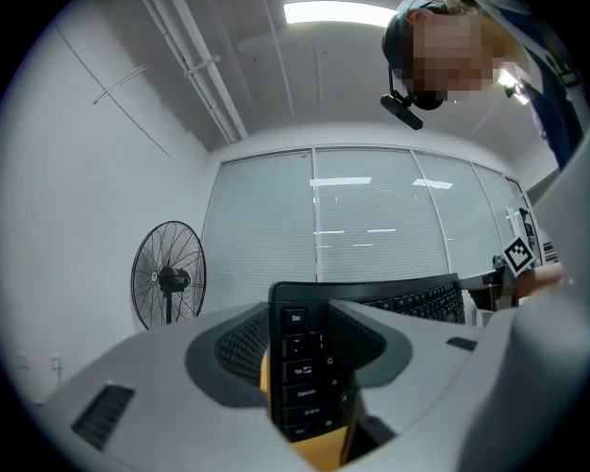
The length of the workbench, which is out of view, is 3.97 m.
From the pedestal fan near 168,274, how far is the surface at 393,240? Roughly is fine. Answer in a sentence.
In the real scene, the pedestal fan near 168,274 and the surface at 393,240 are separated by 158 cm, point to point.

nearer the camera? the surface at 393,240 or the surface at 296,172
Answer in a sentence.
Of the surface at 393,240 and the surface at 296,172, the lower depth value goes to the surface at 393,240.

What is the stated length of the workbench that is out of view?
The stated length of the workbench is 3.97 m.

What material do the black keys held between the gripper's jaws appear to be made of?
Black plastic

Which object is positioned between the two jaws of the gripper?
A black keyboard

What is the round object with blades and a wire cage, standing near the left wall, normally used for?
It is normally used to circulate air and cool a room.

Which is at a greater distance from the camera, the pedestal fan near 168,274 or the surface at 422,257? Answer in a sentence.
Between the pedestal fan near 168,274 and the surface at 422,257, the object deeper in the scene is the surface at 422,257.

